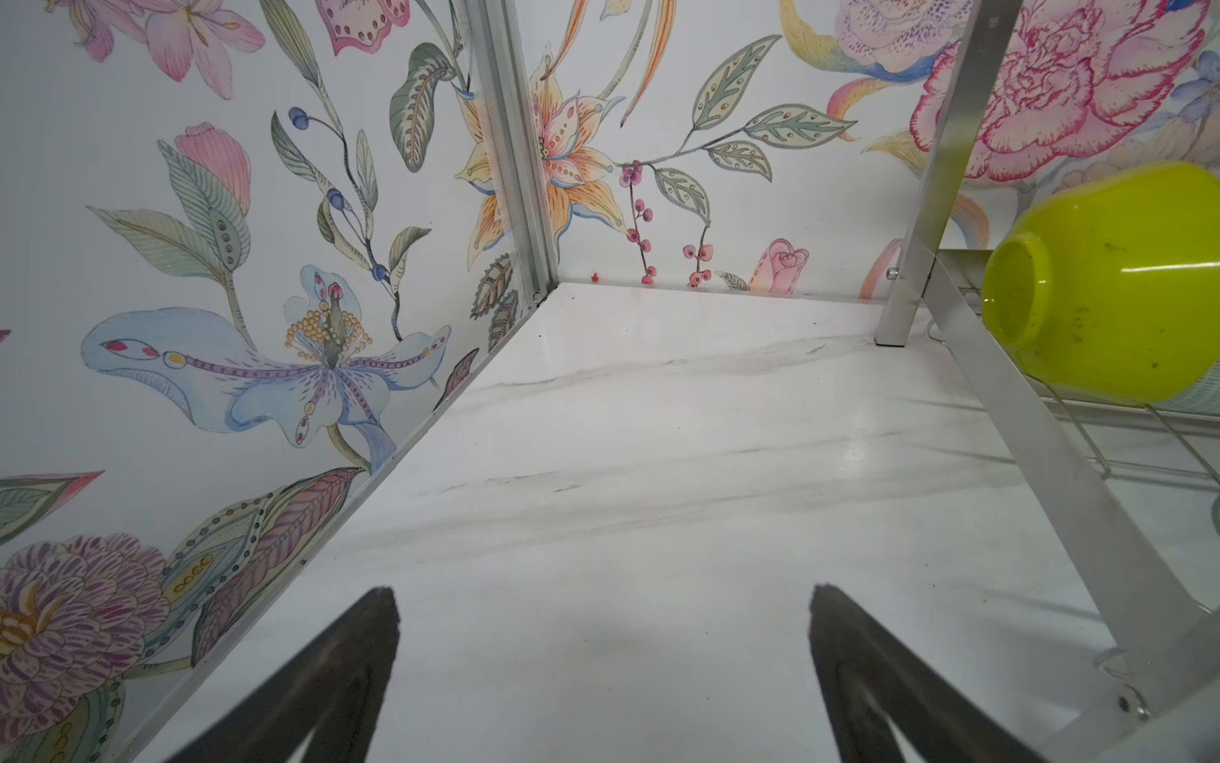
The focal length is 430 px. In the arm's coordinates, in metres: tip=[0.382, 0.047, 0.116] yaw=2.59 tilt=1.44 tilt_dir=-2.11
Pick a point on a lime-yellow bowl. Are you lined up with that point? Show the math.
Lime-yellow bowl: pixel (1109, 283)
Spot straight below the gripper: below the image
Offset right in the image ≈ 0.235 m
Offset up in the image ≈ 0.132 m
Image right, in the arm's axes = (cos(yaw), sin(yaw)) = (cos(2.59), sin(2.59)) = (-0.852, 0.524)
Image up, in the arm's axes = (-sin(yaw), cos(yaw)) = (-0.524, -0.852)
Move = offset right × image right + offset up × image up = 0.235 × (-0.852, 0.524) + 0.132 × (-0.524, -0.852) = (-0.269, 0.011) m
Goal = tip + move = (0.382, 0.047) + (-0.269, 0.011) = (0.113, 0.058) m
Length of the move = √((-0.269)² + 0.011²) = 0.269 m
Lined up (within 0.02 m)? 0.269 ≥ 0.02, so no
